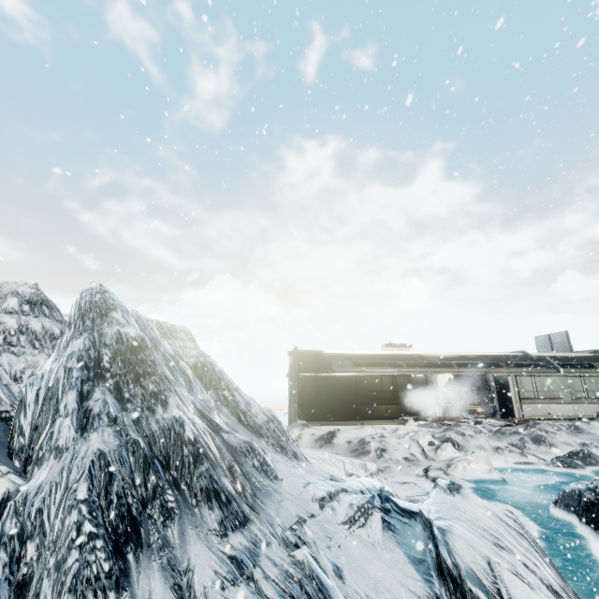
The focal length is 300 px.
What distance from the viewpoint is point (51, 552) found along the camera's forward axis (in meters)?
3.09

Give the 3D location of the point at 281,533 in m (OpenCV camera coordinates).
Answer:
(-0.25, 3.17, 4.07)

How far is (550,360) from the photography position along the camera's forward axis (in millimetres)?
21266

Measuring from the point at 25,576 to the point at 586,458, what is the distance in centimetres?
1763

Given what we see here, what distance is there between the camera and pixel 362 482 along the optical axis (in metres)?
5.91

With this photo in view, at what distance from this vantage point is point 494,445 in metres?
13.5

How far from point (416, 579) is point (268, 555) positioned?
2.04 metres

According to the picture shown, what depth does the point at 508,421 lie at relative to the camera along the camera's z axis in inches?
687

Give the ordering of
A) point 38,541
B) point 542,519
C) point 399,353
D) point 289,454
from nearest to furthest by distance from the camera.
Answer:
point 38,541 → point 289,454 → point 542,519 → point 399,353

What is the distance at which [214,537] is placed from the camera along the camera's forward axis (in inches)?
136

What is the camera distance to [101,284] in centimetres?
677

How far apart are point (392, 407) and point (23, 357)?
57.7 ft

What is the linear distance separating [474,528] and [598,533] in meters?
4.87

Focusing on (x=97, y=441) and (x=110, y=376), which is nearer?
(x=97, y=441)

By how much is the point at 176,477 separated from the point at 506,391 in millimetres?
22090

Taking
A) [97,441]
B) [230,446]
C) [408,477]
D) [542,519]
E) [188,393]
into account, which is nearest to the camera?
[97,441]

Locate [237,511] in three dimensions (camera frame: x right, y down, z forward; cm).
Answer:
(-80, 273, 385)

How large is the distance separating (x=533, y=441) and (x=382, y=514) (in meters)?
13.7

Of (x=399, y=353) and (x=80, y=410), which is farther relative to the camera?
(x=399, y=353)

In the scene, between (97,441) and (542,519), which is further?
(542,519)

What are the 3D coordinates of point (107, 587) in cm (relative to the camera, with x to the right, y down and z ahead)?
(-187, 279, 290)

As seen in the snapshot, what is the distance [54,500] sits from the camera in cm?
350

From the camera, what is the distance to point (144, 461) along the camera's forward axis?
392 cm
